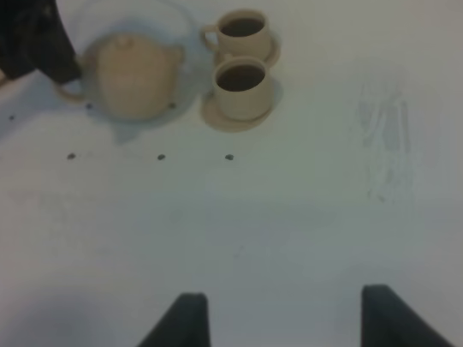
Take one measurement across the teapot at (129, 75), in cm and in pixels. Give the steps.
Real size: about 8.7 cm
Edges: (79, 62), (174, 88)
Size in the image = sqrt((174 - 79)^2 + (88 - 62)^2) = 98 px
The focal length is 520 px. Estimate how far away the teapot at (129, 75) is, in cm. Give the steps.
Distance from the camera = focal length * real size / size in the image = 520 * 8.7 / 98 = 46.2 cm
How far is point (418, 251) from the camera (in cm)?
38.2
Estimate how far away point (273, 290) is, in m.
0.38
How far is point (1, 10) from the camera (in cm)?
39.2
